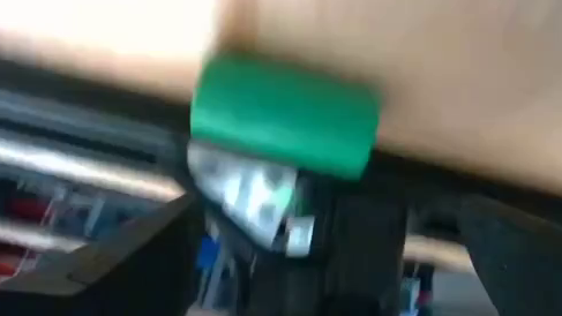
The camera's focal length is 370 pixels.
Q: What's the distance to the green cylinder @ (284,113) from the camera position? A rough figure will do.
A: It's 12 cm away.
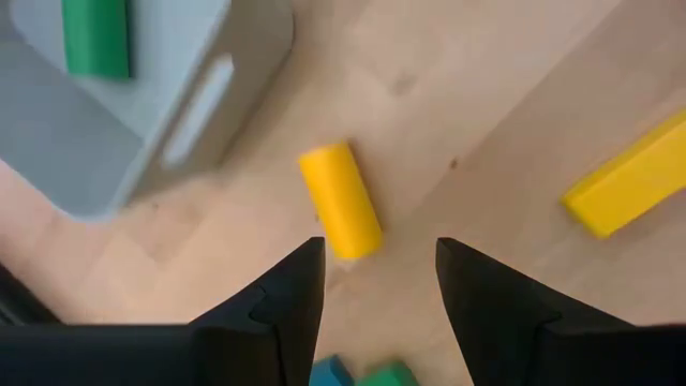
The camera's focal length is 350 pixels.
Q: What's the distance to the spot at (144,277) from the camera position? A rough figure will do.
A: It's 25 cm away.
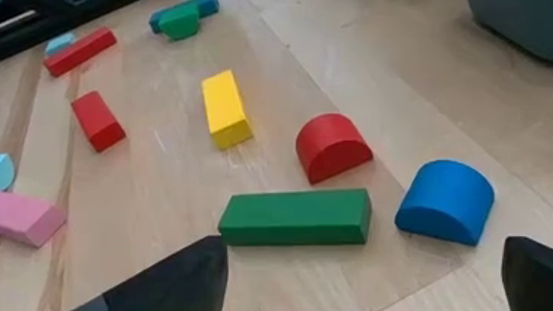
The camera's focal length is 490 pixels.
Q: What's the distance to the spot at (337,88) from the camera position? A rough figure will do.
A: It's 33 cm away.
